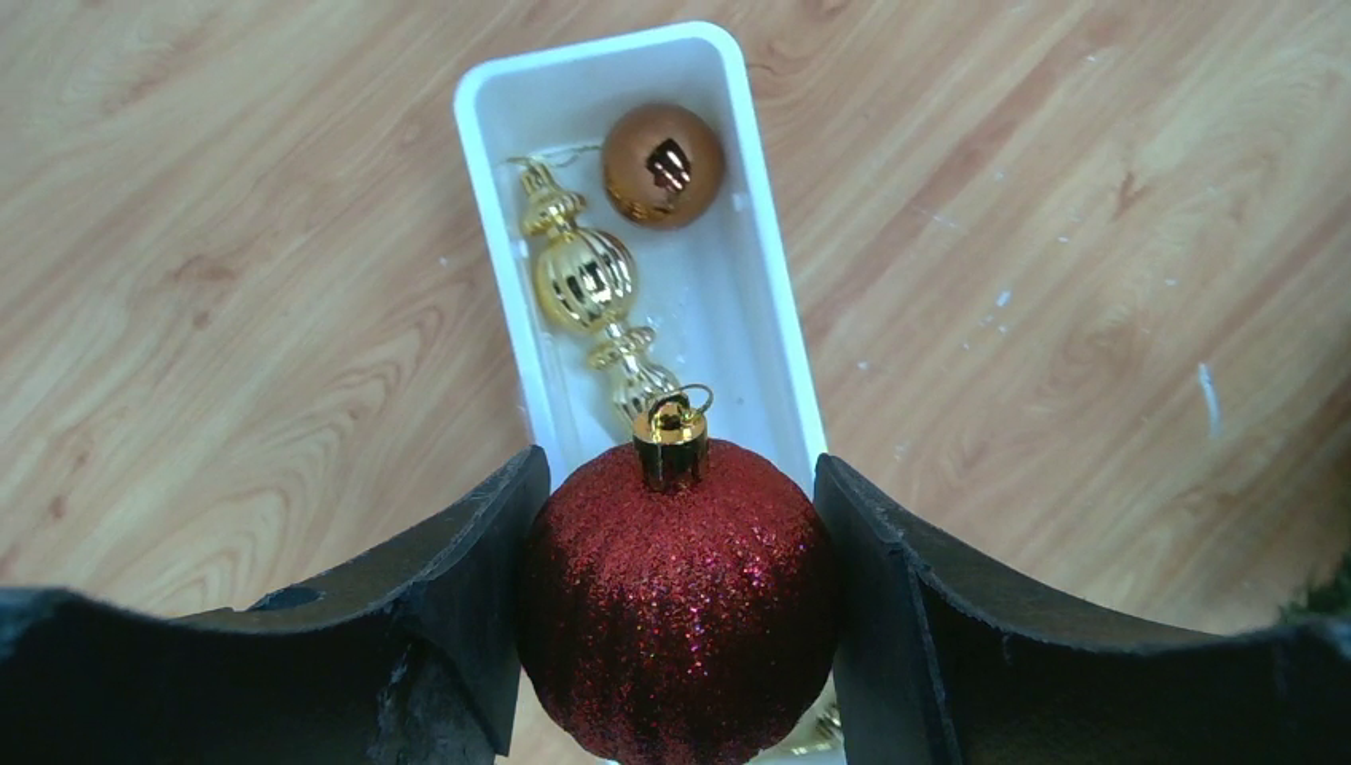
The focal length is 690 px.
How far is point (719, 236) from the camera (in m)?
0.29
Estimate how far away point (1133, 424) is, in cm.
30.8
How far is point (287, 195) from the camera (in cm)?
28.6
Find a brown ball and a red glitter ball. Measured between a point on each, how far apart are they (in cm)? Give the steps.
Brown ball: at (663, 163), depth: about 25.1 cm
Red glitter ball: at (677, 612), depth: about 9.7 cm
Difference across the image: about 11.4 cm
Depth difference = 25.1 - 9.7 = 15.4 cm
Straight-line distance = sqrt(difference across the image^2 + depth difference^2) = sqrt(11.4^2 + 15.4^2) = 19.2 cm
